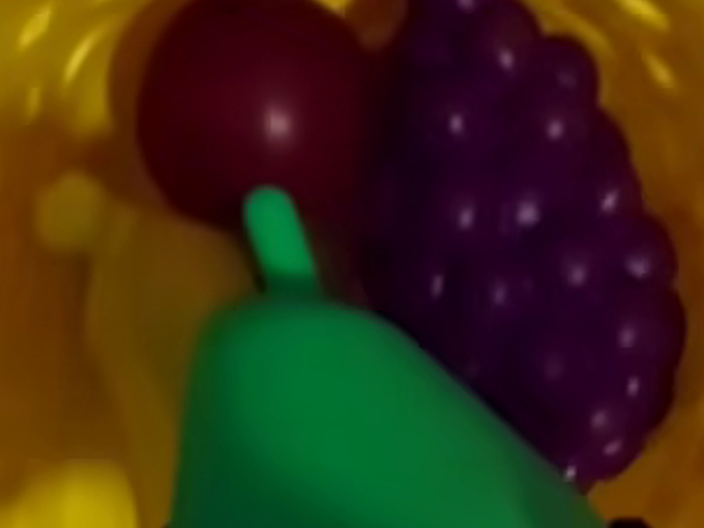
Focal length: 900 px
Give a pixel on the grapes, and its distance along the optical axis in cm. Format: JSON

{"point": [517, 260], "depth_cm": 17.2}

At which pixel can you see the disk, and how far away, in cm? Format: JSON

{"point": null, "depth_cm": null}

